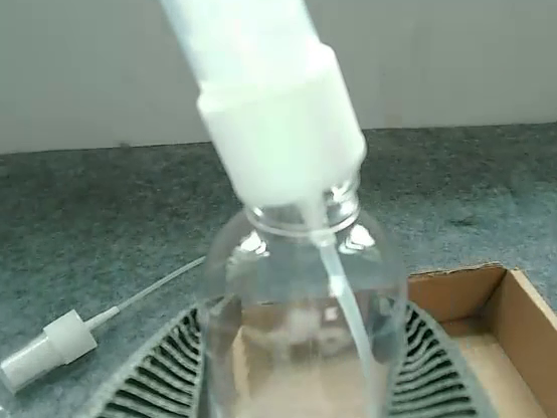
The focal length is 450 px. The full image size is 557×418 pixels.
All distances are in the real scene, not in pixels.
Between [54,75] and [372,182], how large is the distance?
260 mm

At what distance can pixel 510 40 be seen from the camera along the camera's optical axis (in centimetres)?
39.2

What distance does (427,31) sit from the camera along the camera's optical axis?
14.78 inches

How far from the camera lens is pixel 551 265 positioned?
302mm

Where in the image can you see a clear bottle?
(291,303)

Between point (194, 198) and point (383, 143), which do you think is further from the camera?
point (383, 143)

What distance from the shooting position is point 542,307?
0.221 meters

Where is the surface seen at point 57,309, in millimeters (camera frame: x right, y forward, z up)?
(-127, 270, -58)

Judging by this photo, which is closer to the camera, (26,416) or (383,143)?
(26,416)

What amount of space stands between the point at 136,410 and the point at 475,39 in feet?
1.333

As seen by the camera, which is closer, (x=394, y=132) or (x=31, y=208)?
(x=31, y=208)

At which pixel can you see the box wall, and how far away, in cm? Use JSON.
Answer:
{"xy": [532, 322], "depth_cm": 22.7}

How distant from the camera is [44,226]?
323 millimetres

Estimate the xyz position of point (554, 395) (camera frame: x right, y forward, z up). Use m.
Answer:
(0.134, 0.214, -0.091)

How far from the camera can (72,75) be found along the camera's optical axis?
14.11 inches

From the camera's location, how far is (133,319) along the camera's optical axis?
265 mm

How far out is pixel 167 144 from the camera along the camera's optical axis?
1.340ft

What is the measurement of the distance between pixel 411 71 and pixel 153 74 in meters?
0.220

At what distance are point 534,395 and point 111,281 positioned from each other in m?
0.247
